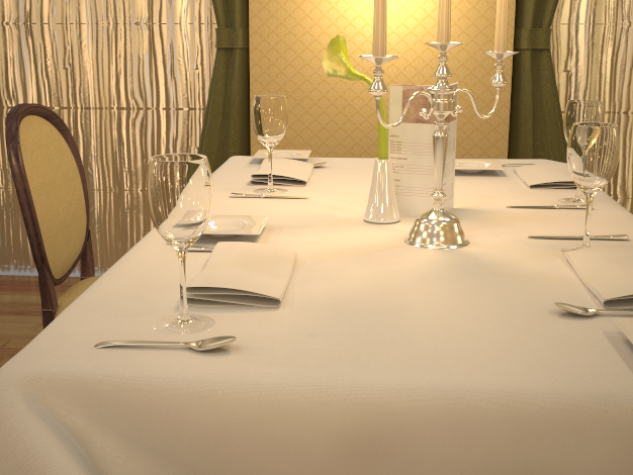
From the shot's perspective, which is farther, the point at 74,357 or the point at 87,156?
the point at 87,156

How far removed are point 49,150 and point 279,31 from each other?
1635 millimetres

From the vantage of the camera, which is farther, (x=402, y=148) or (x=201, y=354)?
(x=402, y=148)

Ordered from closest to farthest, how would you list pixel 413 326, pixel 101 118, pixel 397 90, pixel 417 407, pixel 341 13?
pixel 417 407
pixel 413 326
pixel 397 90
pixel 341 13
pixel 101 118

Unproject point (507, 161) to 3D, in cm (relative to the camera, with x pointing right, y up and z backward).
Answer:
(56, 22, -264)

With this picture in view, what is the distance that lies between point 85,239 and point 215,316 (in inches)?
52.5

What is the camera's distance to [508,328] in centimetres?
120

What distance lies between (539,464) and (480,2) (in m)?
2.90

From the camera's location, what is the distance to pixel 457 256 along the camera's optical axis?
1573 millimetres

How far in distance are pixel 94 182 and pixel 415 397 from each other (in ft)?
10.8

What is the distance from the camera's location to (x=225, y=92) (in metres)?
3.81

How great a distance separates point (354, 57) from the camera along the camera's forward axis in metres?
3.70

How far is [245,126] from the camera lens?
385cm

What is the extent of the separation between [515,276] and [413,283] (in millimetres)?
174

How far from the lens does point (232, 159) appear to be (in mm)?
2642

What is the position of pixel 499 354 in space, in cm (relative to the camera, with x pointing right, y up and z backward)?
(23, -14, -111)

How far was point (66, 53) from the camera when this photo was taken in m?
3.97

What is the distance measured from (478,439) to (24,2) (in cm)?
351

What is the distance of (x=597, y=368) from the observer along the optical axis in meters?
1.07

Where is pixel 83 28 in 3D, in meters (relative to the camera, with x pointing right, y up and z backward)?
(-1.03, 0.92, -3.93)

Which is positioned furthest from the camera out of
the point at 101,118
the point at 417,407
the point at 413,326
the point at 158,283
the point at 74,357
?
the point at 101,118

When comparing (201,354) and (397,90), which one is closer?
(201,354)

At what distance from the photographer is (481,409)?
1.01 metres
